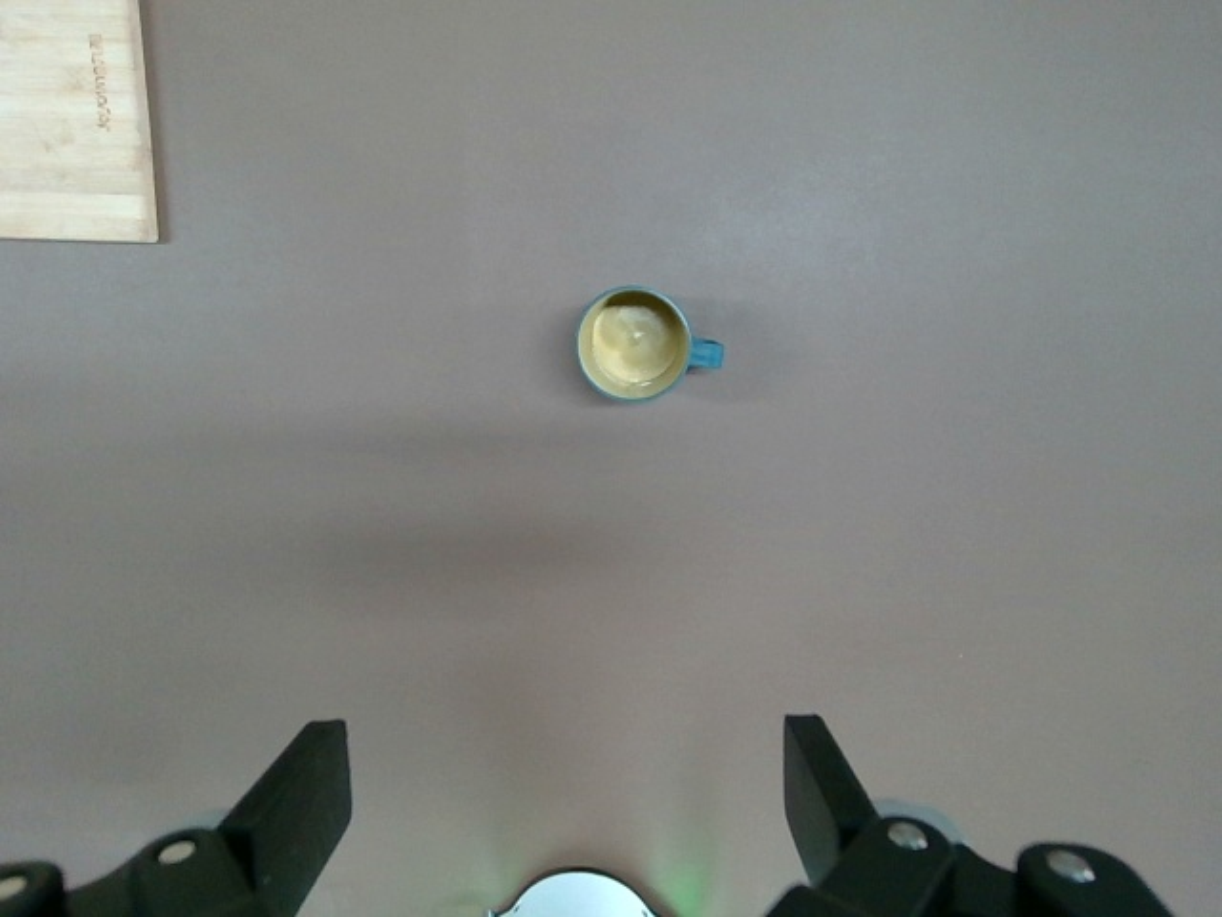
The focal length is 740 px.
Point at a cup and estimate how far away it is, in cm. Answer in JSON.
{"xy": [638, 348], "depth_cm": 60.8}
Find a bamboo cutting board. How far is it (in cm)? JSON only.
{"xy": [73, 100], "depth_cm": 58.4}
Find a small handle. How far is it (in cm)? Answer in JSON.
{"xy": [707, 352], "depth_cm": 58.7}
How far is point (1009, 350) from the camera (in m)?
0.596
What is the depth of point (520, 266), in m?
0.603
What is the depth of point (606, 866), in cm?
70.9
